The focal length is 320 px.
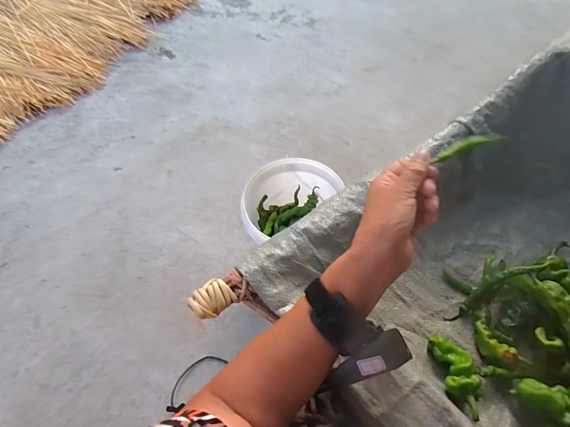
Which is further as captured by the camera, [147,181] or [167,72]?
[167,72]

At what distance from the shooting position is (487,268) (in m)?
0.43

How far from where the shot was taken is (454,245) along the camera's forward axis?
0.48 metres

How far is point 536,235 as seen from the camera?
1.592 feet

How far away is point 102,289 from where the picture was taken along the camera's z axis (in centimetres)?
90.2

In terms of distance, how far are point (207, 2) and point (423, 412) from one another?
2.01 m

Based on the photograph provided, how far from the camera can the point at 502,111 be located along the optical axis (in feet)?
1.55

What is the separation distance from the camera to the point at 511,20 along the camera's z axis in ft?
5.23

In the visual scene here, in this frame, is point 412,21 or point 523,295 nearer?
point 523,295

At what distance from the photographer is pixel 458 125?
0.47m

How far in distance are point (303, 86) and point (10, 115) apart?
3.750 feet

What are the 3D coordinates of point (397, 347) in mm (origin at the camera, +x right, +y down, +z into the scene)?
(101, 120, 297)

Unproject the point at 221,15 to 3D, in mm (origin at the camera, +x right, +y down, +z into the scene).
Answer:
(-338, -1048, 1661)

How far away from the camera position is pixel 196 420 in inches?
10.18

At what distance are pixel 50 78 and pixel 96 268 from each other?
0.92m

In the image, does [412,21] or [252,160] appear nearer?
[252,160]

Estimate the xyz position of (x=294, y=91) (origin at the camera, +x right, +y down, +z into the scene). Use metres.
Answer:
(0.039, -0.517, 1.341)

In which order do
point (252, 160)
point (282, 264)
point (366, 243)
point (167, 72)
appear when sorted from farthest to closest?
point (167, 72) → point (252, 160) → point (282, 264) → point (366, 243)

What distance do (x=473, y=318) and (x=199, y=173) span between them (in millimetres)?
936

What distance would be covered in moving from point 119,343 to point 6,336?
0.27 metres

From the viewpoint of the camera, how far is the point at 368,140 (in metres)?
1.20

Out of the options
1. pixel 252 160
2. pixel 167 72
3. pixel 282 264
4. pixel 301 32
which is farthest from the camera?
pixel 301 32

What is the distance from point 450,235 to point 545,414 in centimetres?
22.6
